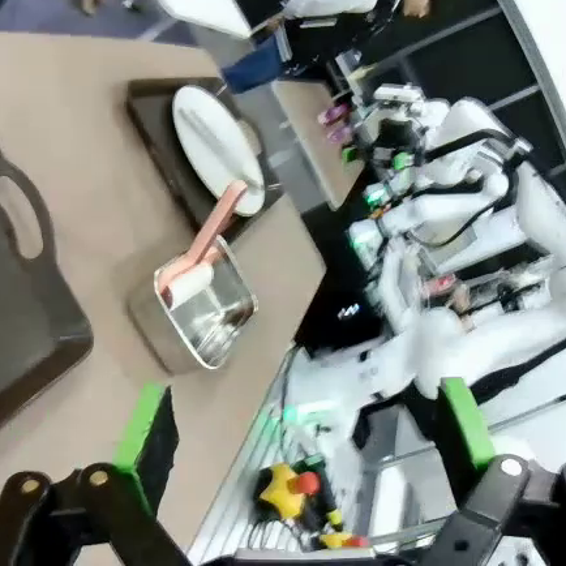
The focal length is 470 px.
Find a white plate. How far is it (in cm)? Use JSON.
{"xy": [193, 102], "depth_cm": 81.1}
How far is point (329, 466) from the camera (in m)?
1.055
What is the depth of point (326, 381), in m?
1.008
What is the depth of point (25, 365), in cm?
34.2
